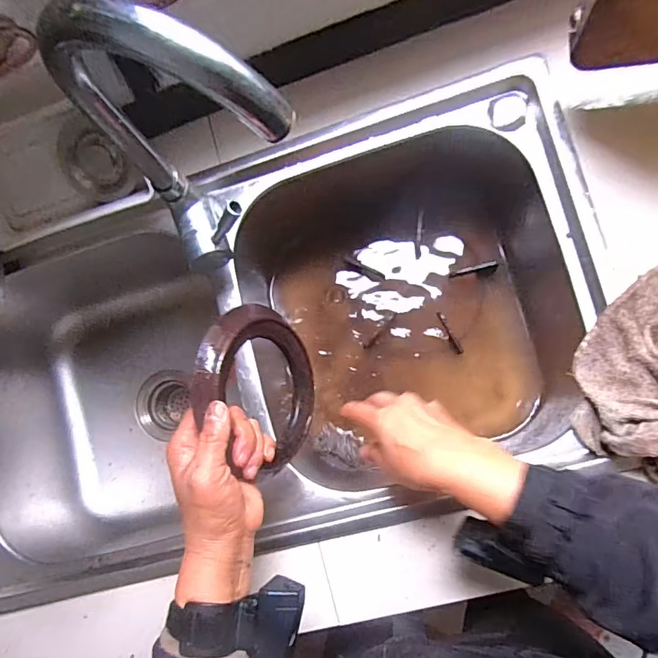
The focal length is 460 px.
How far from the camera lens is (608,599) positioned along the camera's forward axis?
28.0 centimetres

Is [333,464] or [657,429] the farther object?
[333,464]

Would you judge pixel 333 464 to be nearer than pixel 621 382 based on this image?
No

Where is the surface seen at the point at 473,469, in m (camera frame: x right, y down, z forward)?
(0.109, 0.109, 0.341)

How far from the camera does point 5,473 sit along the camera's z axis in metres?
0.577

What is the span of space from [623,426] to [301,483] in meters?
0.315

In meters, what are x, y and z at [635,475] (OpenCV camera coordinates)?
(0.294, 0.144, 0.434)

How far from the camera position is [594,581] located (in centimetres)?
28.9

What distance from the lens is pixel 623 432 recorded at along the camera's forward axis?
1.378 feet

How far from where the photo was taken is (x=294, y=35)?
536mm

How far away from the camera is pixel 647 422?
41.1 cm

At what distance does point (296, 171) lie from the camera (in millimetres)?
574

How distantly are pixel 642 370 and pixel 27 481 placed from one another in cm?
74.3

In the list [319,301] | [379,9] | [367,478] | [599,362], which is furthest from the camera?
[319,301]

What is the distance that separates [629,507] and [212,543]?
28.1cm

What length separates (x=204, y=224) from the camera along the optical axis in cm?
49.4

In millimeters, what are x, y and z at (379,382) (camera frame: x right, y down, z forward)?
(71, 81, 649)

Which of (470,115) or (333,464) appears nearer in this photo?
(470,115)

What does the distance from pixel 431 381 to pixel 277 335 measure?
279 mm

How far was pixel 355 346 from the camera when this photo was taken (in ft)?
2.167

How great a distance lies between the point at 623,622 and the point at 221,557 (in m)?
0.267

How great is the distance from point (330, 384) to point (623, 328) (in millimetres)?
357

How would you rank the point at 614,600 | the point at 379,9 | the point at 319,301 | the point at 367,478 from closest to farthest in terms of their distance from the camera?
the point at 614,600, the point at 379,9, the point at 367,478, the point at 319,301
